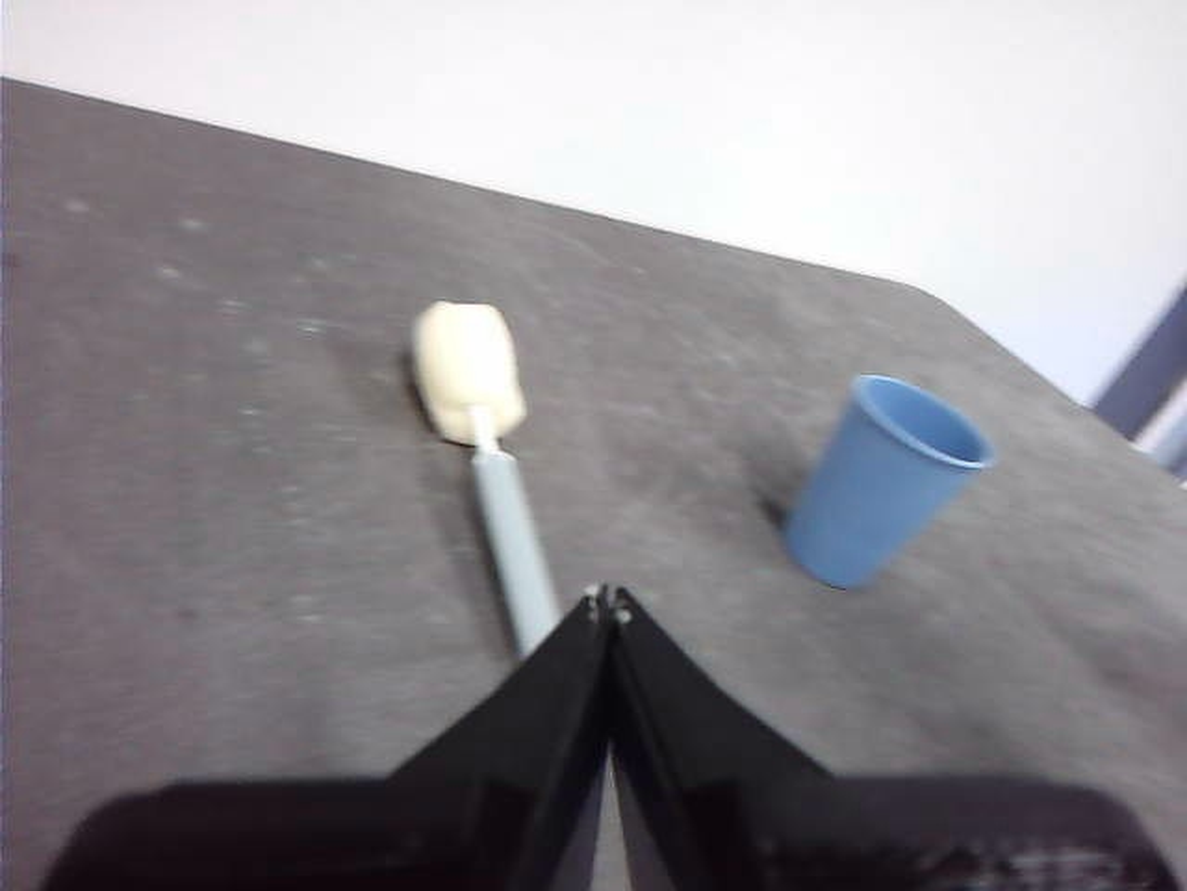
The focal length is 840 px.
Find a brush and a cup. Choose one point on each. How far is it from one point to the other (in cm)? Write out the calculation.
Brush: at (486, 466), depth ≈ 41.8 cm
Cup: at (885, 479), depth ≈ 45.3 cm
Difference across the image ≈ 21.0 cm
Depth difference = 45.3 − 41.8 = 3.5 cm
Distance = √(difference across the image² + depth difference²) = √(21.0² + 3.5²) = 21.3 cm
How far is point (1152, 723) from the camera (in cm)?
51.7
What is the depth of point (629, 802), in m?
0.106
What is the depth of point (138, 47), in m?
0.650
